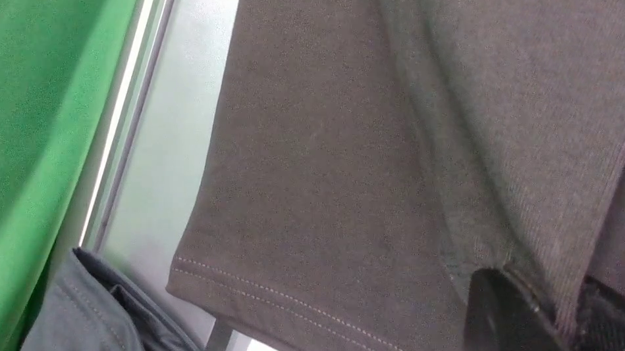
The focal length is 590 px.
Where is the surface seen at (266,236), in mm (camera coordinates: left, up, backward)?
(15, -20, -190)

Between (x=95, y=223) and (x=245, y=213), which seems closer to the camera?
(x=245, y=213)

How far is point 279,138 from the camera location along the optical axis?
18.9cm

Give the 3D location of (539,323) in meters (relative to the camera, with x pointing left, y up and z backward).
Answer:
(-0.036, -0.023, -0.095)

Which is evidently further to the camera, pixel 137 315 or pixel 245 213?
pixel 137 315

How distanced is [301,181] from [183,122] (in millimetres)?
122

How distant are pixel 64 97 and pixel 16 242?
76 mm

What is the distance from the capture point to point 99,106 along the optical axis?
12.05 inches

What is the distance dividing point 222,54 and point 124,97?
0.061 meters

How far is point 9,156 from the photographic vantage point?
10.76 inches

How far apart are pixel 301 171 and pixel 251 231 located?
26 mm

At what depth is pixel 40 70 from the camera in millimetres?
269

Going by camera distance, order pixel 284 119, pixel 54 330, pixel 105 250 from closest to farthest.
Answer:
pixel 284 119
pixel 54 330
pixel 105 250

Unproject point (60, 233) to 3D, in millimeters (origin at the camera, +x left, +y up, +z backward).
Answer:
(133, -30, -313)

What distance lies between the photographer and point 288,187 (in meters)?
0.189

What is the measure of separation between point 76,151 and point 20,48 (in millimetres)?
65

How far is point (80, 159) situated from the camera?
1.013ft

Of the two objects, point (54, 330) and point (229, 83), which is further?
point (54, 330)

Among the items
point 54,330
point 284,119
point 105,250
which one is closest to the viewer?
point 284,119

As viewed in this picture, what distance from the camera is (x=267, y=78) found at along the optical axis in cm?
18.9

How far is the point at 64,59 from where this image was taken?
279mm

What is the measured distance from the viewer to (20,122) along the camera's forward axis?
10.68 inches

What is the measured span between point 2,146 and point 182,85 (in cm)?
8.5
